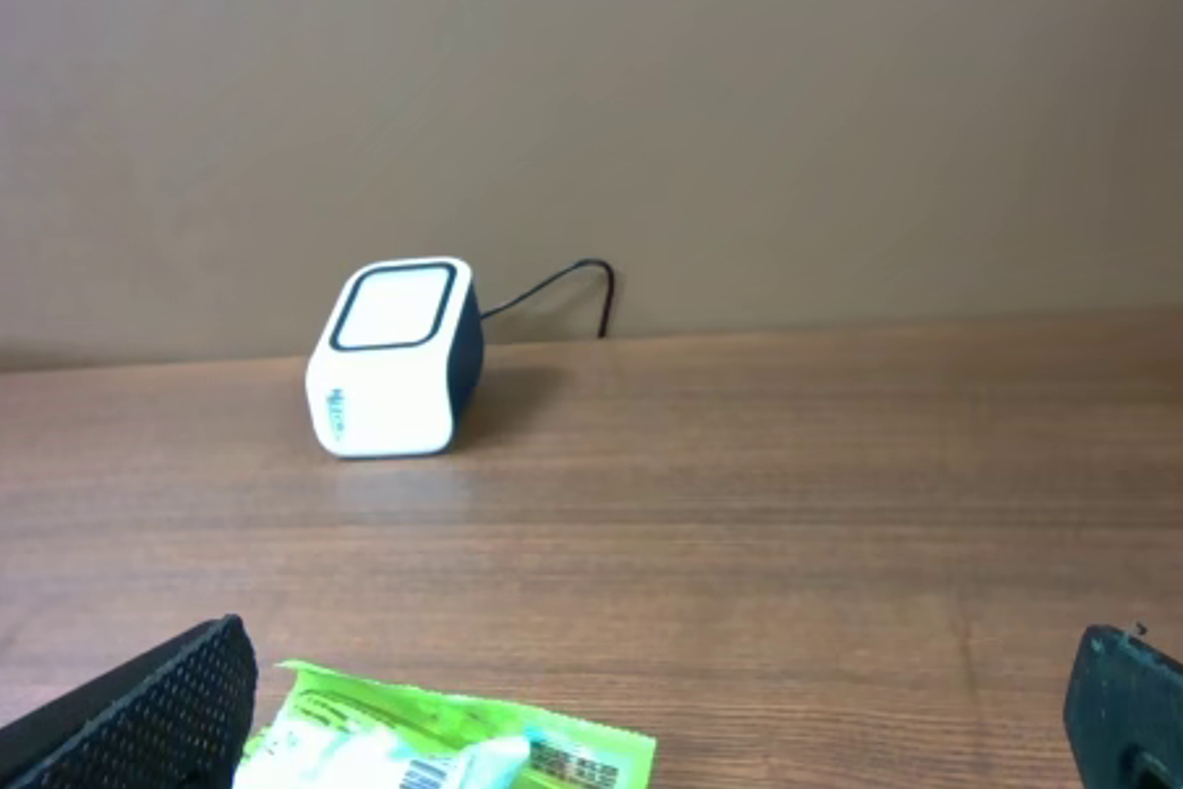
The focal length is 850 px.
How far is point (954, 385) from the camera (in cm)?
51.8
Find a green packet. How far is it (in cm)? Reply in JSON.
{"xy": [578, 787], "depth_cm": 26.5}
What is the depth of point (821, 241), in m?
0.596
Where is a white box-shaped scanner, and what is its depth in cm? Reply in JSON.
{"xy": [398, 351], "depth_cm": 50.4}
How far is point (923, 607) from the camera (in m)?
0.353
